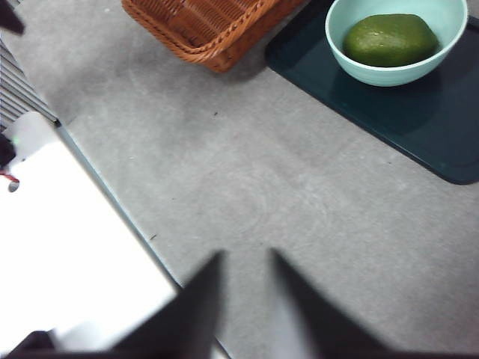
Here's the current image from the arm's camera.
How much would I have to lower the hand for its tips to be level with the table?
18.9 cm
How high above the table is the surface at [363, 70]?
5.5 cm
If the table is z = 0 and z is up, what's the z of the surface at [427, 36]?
4.9 cm
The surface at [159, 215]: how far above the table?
0.0 cm
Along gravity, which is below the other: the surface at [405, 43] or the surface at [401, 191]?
the surface at [401, 191]
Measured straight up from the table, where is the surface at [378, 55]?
4.6 cm
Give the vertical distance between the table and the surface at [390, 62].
4.1 cm
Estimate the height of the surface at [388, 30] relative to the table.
5.6 cm
